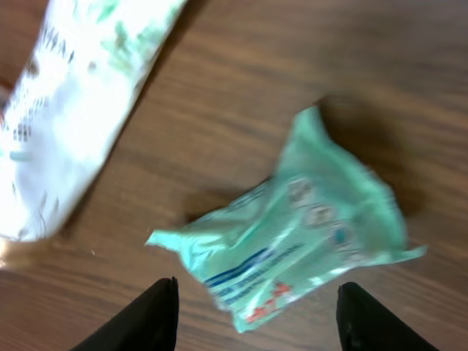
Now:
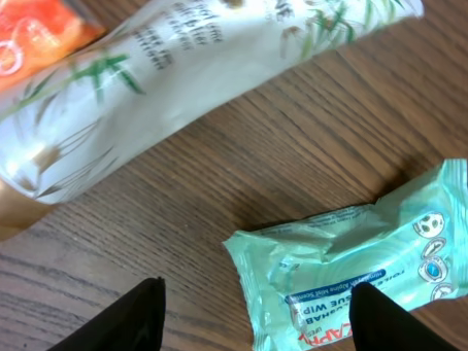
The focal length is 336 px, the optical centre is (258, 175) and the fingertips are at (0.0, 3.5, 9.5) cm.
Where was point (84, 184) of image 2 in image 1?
[47, 223]
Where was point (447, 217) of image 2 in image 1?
[318, 178]
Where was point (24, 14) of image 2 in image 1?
out of view
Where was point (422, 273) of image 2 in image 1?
[324, 242]
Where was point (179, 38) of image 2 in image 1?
[19, 117]
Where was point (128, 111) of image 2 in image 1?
[32, 171]
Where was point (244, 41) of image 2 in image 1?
[66, 94]
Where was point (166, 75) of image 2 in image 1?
[36, 142]
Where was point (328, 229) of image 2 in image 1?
[244, 210]
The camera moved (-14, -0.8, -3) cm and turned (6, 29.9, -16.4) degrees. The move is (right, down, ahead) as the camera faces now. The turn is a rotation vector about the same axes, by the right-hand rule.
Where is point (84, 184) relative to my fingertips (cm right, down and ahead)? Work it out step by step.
Match in image 1: (47, 223)
Lens distortion: small
With the camera's turn undone = (47, 223) rotated by (-6, -29.9, 16.4) degrees = (-403, 161)
Disparity in x = -403 - 84 = -487 px
Pixels from centre = -403 - 258 = -661 px
Depth = (focal length × move right - pixels from centre × move ahead) / disparity = (336 × (-14) - (-661) × (-3)) / (-487) = (-4704 - 1983) / (-487) = -6687 / (-487) = 13.7 cm
Right of the camera = (x - centre x) × depth / focal length = (84 - 258) × 13.7 / 336 = -7.1 cm
Down from the camera = (y - centre y) × depth / focal length = (184 - 175) × 13.7 / 336 = 0.4 cm
From the fingertips = (right, down, depth) - fingertips = (-7.1, 0.4, 13.7) - (0.0, 3.5, 9.5) = (-7.1, -3.1, 4.2) cm
Between the fingers? no
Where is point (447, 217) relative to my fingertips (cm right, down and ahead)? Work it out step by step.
Match in image 1: (318, 178)
Lens distortion: small
With the camera's turn undone = (318, 178) rotated by (-6, -29.9, 16.4) degrees = (130, 206)
Disparity in x = 130 - 447 = -317 px
Pixels from centre = 130 - 258 = -128 px
Depth = (focal length × move right - pixels from centre × move ahead) / disparity = (336 × (-14) - (-128) × (-3)) / (-317) = (-4704 - 384) / (-317) = -5088 / (-317) = 16.1 cm
Right of the camera = (x - centre x) × depth / focal length = (447 - 258) × 16.1 / 336 = 9.1 cm
Down from the camera = (y - centre y) × depth / focal length = (217 - 175) × 16.1 / 336 = 2.0 cm
From the fingertips = (right, down, depth) - fingertips = (9.1, 2.0, 16.1) - (0.0, 3.5, 9.5) = (9.1, -1.5, 6.6) cm
Between the fingers? no
